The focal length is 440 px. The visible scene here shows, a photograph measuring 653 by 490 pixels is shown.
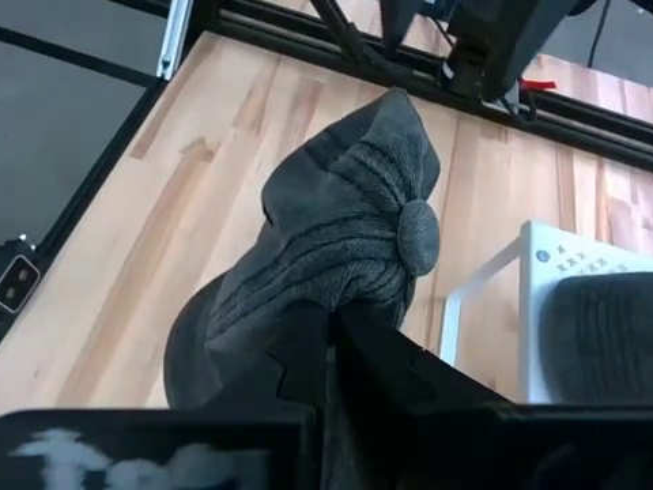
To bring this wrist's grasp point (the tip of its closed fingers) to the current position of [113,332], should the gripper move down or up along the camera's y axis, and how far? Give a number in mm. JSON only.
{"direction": "down", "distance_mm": 63}

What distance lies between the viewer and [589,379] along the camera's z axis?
0.859 ft

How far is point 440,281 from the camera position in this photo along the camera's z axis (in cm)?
48.3

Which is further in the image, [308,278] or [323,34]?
[323,34]

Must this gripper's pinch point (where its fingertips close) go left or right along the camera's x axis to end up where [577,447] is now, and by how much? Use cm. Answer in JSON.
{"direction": "right", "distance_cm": 1.7}

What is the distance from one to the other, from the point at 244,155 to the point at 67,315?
25.2 cm

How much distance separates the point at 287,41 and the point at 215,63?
0.104 metres

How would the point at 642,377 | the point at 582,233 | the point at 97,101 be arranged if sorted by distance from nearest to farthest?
the point at 642,377
the point at 582,233
the point at 97,101

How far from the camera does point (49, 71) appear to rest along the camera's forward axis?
1524 mm

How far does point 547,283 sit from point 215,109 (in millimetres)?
413

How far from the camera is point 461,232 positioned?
0.521 metres

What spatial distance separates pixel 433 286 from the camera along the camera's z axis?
47.9cm

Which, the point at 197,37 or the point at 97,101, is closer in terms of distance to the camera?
the point at 197,37

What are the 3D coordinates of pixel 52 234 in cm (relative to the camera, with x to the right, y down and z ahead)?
(-27.4, -1.0, 42.1)

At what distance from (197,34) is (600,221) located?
0.579m

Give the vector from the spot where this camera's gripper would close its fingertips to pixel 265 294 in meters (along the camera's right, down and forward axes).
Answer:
(-0.019, -0.005, 0.004)

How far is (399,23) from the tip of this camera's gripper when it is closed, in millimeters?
83

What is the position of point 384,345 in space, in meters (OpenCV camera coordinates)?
(0.010, 0.018, 0.079)

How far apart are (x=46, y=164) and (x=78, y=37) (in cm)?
61.9

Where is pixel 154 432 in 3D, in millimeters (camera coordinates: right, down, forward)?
(-13, 14, 33)

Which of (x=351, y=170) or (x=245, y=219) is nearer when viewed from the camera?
(x=351, y=170)

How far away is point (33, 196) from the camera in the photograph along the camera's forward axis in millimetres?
1282

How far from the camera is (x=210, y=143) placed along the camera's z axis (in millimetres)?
511

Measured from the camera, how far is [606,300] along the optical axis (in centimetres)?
28.3

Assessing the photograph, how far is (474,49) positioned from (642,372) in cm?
42.9

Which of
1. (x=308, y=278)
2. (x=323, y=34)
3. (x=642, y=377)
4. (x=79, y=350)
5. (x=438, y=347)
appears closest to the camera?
(x=308, y=278)

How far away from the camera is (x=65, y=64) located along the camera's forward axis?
155.2 centimetres
